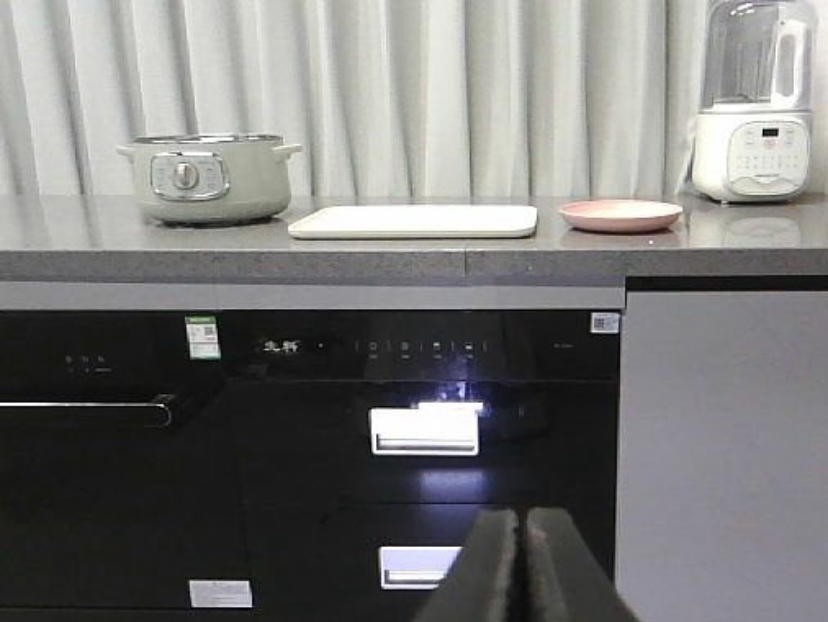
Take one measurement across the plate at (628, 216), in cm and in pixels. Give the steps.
Physical span ≈ 17.4 cm
Edges: (563, 216), (678, 216)
Span in pixels = 678 - 563 = 115 px
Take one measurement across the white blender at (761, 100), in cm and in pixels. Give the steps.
Physical span ≈ 21.3 cm
Edges: (702, 98), (808, 103)
Span in pixels = √((808 - 702)² + (103 - 98)²) = 106 px
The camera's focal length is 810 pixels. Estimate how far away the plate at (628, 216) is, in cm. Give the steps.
Depth = focal length × physical span / span in pixels = 810 × 17.4 / 115 = 122.6 cm
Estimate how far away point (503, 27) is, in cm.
163.4
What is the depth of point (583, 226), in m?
1.244
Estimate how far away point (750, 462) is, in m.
1.227
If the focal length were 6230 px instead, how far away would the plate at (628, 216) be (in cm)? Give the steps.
Depth = focal length × physical span / span in pixels = 6230 × 17.4 / 115 = 942.6 cm
